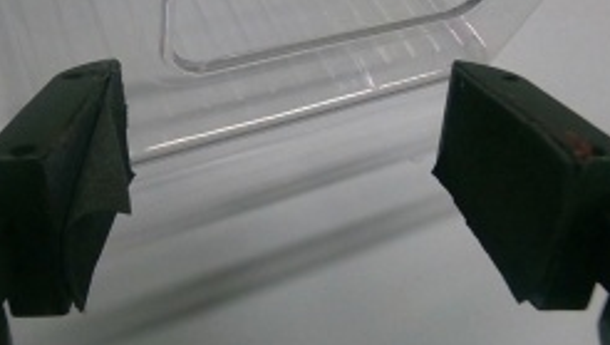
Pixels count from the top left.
The surface at column 477, row 316 sits 15.0 centimeters from the camera.
Along the camera's viewing axis, the surface at column 179, row 194 is 14.5 centimeters out.
The surface at column 318, row 65 sits 16.8 centimeters from the camera.
The surface at column 318, row 65 and the surface at column 383, row 75 are 2.3 centimeters apart.
Depth-wise, of the surface at column 559, row 172 and the surface at column 276, row 274, the nearer is the surface at column 559, row 172.
Relative to the camera, the surface at column 157, row 259 sits at a depth of 13.6 centimeters.
